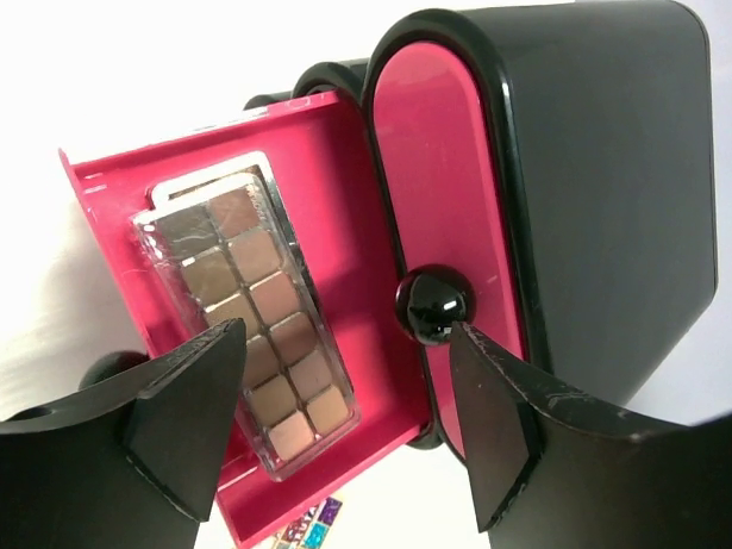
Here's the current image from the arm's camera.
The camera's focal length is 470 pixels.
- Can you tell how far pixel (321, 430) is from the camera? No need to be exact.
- Somewhere near 21 cm.
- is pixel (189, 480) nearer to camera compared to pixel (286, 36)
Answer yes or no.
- Yes
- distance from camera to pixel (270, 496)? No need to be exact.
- Estimated at 21 cm.
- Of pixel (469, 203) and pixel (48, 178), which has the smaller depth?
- Pixel (469, 203), by the look of it.
